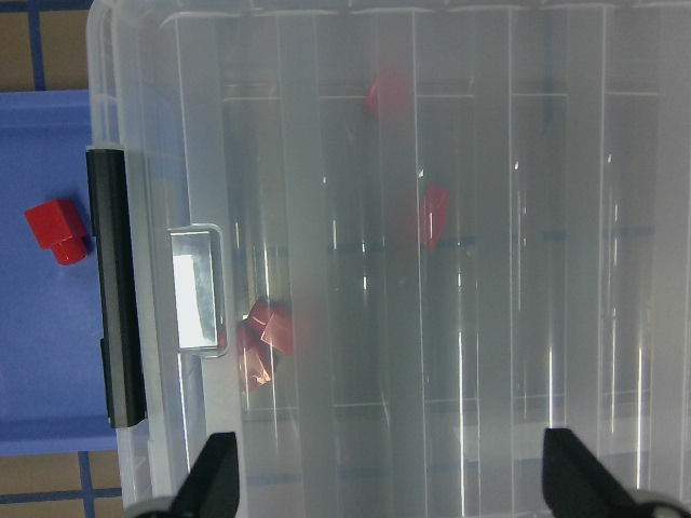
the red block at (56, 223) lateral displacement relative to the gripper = left by 27.6 centimeters
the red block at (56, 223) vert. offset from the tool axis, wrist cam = up by 5.8 centimeters
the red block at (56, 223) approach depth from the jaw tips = 29.4 centimeters
